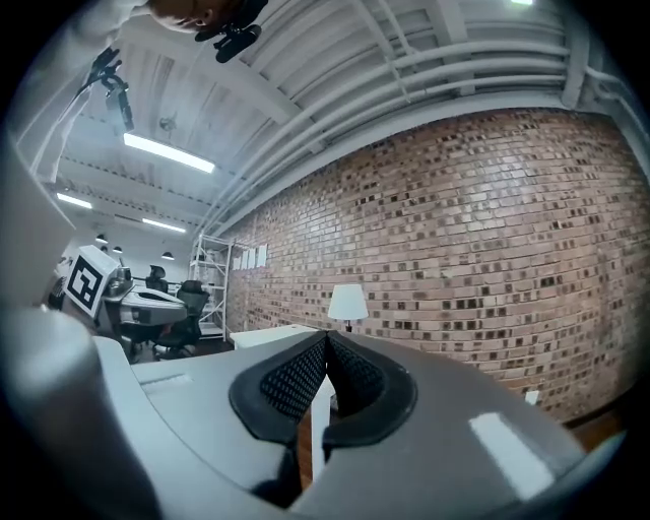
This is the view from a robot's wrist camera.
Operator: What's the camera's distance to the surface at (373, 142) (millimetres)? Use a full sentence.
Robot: Seen from the camera, the surface at (373, 142) lies at a depth of 1202 millimetres.
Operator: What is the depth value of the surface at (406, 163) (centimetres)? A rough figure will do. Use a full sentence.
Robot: The surface at (406, 163) sits 99 centimetres from the camera.
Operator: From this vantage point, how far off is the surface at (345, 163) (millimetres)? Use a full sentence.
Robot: The distance between the lens and the surface at (345, 163) is 1357 millimetres.
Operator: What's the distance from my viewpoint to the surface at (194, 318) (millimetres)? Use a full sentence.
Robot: The z-distance from the camera to the surface at (194, 318) is 1294 millimetres.
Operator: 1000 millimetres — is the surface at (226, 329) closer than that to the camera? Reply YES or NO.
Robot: NO
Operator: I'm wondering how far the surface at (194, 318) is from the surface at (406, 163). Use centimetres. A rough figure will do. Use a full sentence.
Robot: The surface at (406, 163) and the surface at (194, 318) are 252 centimetres apart.
